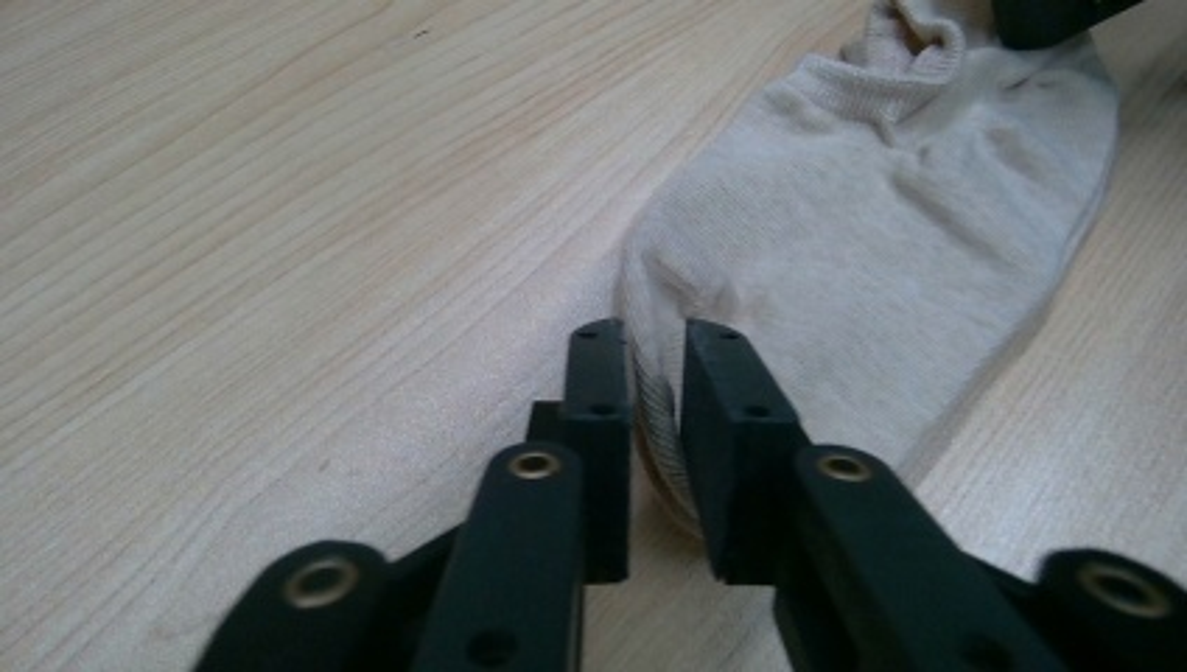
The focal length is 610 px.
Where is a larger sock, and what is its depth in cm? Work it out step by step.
Position in the image: (866, 228)
Opposite edges: (733, 123), (983, 380)
Span in pixels = √((983 − 733)² + (380 − 123)²) = 359 px
True span ≈ 9.6 cm
Depth = focal length × true span ÷ span in pixels = 610 × 9.6 ÷ 359 = 16.3 cm
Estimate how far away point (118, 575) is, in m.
0.118
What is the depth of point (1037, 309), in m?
0.146
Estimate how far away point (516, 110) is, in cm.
18.7
